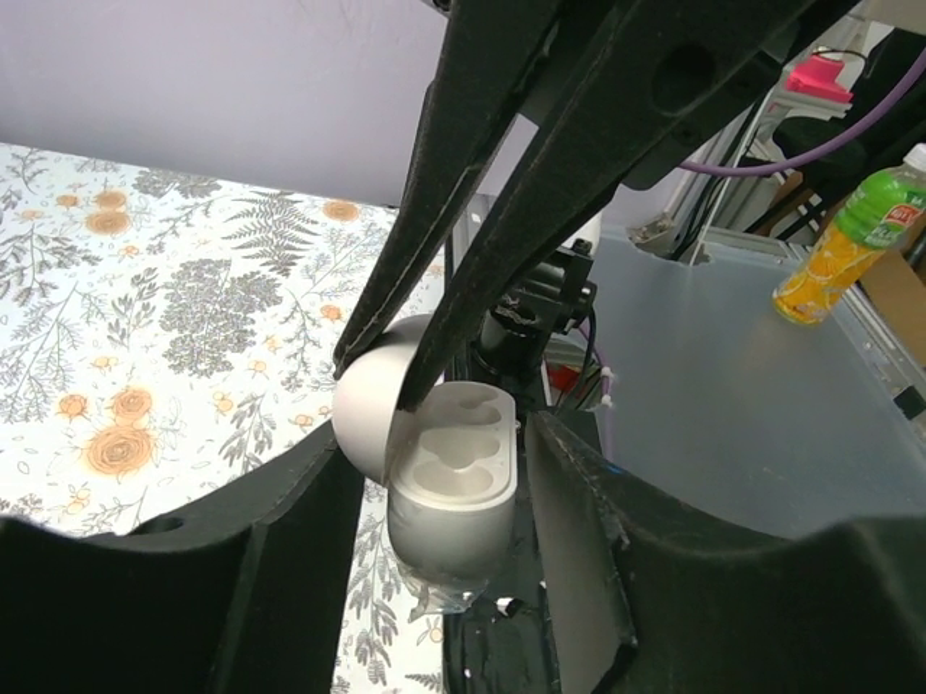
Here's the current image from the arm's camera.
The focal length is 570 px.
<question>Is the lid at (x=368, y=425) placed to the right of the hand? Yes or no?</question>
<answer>No.</answer>
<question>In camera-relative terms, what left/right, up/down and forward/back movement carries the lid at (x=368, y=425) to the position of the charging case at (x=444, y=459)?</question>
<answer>Right 0.013 m; down 0.009 m; forward 0.015 m.</answer>
